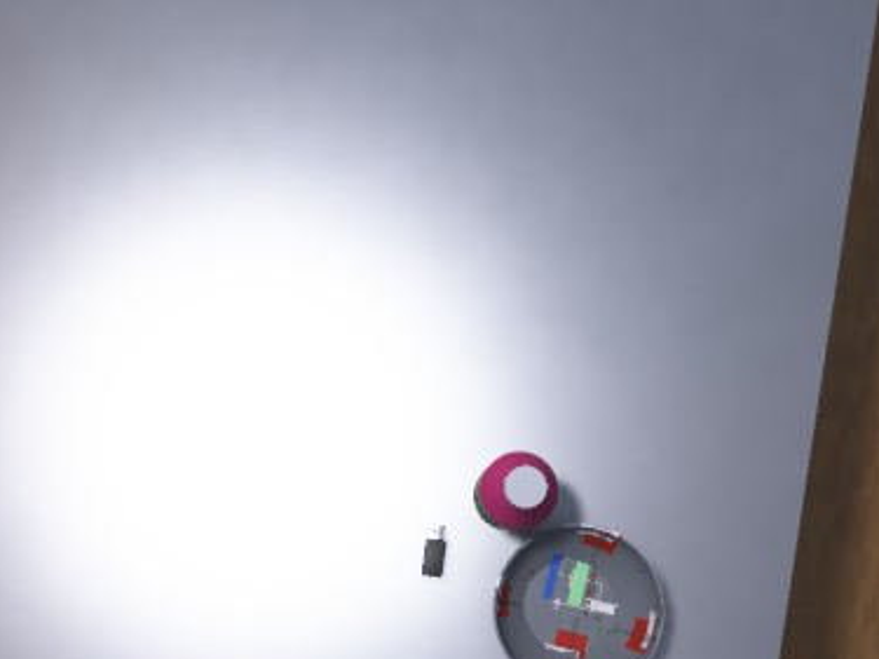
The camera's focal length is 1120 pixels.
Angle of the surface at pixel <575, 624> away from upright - 90 deg
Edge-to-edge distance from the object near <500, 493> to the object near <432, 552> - 3.0 cm
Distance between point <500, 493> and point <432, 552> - 14.0 cm
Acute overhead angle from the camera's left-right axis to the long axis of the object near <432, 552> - 83 deg
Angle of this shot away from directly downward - 11 deg
